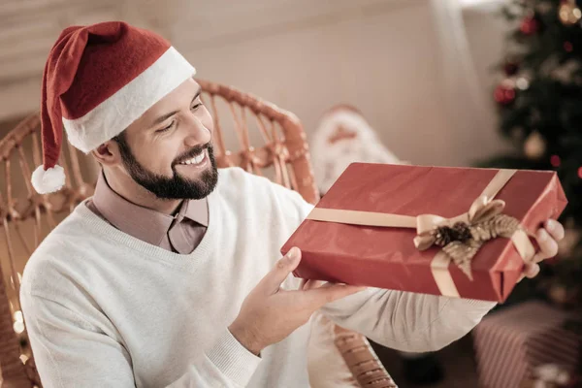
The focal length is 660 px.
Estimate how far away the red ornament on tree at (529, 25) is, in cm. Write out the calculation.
Edges: (519, 26), (539, 25)
Actual span ≈ 6.7 cm
Apparent span = √((539 - 519)² + (26 - 25)²) = 20 px
Distance from the camera = focal length · actual span / apparent span = 660 · 6.7 / 20 = 221.1 cm
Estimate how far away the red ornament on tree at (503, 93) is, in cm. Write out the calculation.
Edges: (493, 93), (515, 93)
Actual span ≈ 8.0 cm
Apparent span = 515 - 493 = 22 px
Distance from the camera = focal length · actual span / apparent span = 660 · 8.0 / 22 = 240.0 cm
